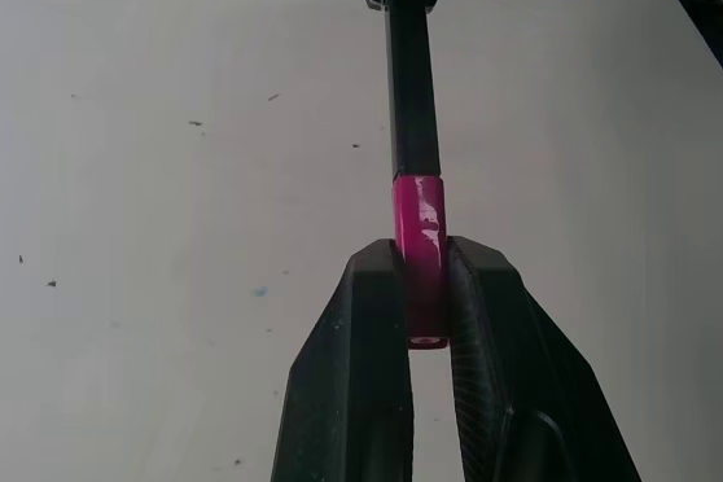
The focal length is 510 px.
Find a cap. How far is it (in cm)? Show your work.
Position in the image: (420, 228)
Edge pixels: (417, 175), (426, 346)
Span in pixels = √((426 − 417)² + (346 − 175)²) = 171 px
Physical span ≈ 3.3 cm
Distance = focal length × physical span / span in pixels = 510 × 3.3 / 171 = 9.8 cm
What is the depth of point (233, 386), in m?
0.149
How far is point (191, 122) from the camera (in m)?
0.208
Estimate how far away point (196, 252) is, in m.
0.175
